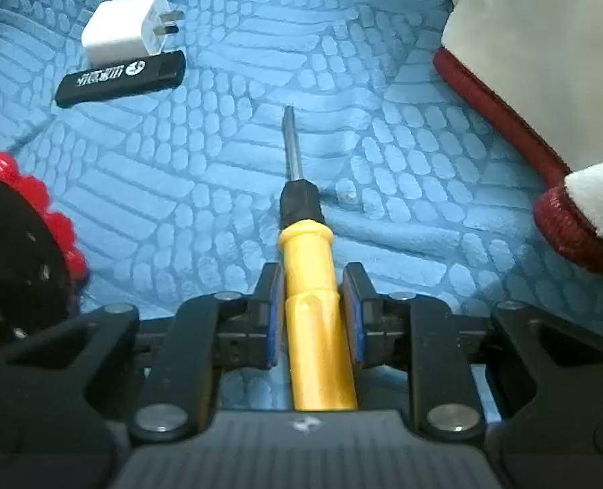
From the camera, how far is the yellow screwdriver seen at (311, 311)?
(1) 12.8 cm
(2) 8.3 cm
(1) 12.8 cm
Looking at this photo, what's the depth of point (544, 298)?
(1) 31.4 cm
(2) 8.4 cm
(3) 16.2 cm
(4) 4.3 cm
(3) 16.2 cm
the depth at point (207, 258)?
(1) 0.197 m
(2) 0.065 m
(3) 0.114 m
(1) 0.197 m
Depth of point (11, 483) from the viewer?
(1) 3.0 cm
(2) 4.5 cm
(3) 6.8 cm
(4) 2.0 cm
(2) 4.5 cm
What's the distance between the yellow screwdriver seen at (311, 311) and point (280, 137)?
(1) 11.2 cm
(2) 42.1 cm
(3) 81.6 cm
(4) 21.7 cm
(1) 11.2 cm
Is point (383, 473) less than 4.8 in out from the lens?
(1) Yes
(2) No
(1) Yes
